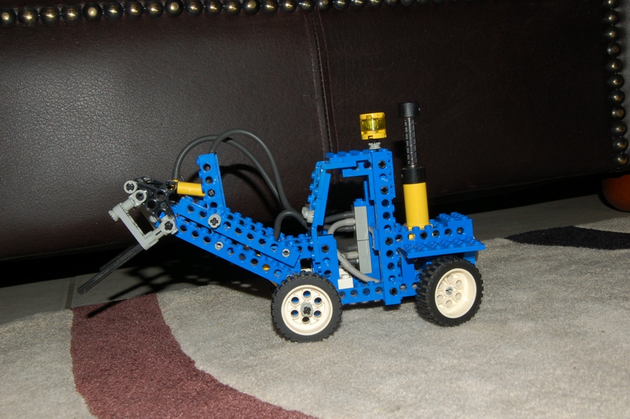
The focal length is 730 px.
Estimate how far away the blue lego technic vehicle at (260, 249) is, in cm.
47.5
